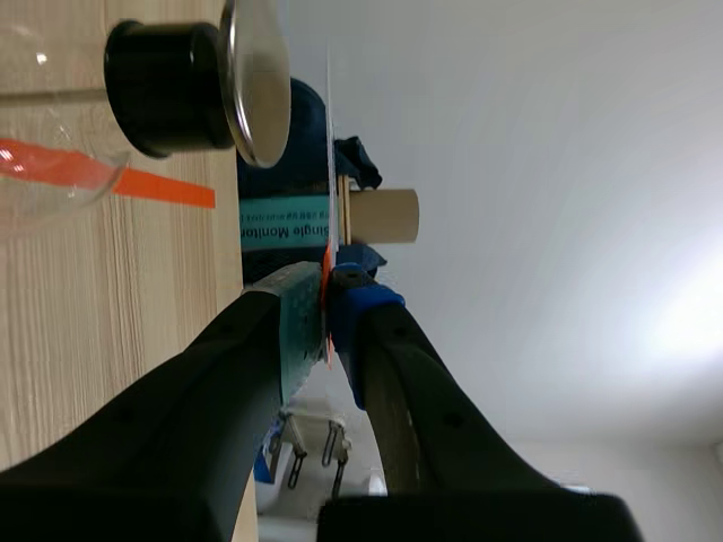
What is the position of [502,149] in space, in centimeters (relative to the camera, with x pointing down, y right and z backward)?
(-26.3, 29.6, -97.5)

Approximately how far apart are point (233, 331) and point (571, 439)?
2.549 meters

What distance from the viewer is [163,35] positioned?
4.62 inches

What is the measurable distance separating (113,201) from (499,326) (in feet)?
4.540

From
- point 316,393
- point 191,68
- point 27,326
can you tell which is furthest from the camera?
point 316,393

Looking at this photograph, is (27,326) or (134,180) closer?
(27,326)

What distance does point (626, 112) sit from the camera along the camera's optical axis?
2.907 ft

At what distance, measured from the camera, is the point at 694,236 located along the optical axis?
1.120m

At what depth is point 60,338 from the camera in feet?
0.794

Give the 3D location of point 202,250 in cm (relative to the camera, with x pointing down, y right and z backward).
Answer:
(-1.7, -15.4, -41.1)

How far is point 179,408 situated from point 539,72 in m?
0.942

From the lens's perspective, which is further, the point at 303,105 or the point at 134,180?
the point at 303,105

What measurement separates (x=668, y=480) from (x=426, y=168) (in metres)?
2.152

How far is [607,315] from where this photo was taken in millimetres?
1408

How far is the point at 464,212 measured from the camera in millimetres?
1124

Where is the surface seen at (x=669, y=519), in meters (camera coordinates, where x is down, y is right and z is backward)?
(1.186, 1.416, -2.050)

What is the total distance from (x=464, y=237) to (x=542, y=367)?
0.801 metres

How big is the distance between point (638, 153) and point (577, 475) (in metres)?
1.879

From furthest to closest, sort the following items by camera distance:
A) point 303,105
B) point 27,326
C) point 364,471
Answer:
point 364,471, point 303,105, point 27,326

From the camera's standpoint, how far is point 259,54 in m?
0.125

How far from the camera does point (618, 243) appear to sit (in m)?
1.163

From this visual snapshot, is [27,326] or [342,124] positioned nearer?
[27,326]

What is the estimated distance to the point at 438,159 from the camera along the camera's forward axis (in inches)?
39.69
